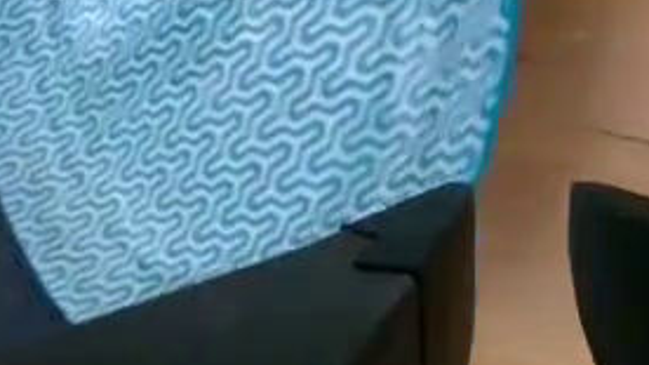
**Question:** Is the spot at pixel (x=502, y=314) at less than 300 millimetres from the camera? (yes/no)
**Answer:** Yes.

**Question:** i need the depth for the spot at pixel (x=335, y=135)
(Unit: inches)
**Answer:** 6.8 inches.

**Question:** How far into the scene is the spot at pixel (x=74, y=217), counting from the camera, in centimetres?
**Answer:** 24.6 centimetres.

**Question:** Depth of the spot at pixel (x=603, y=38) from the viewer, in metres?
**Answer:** 0.132 metres.

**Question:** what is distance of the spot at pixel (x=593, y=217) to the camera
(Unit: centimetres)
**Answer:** 8.8 centimetres.

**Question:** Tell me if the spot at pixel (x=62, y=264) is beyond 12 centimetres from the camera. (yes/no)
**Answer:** Yes.

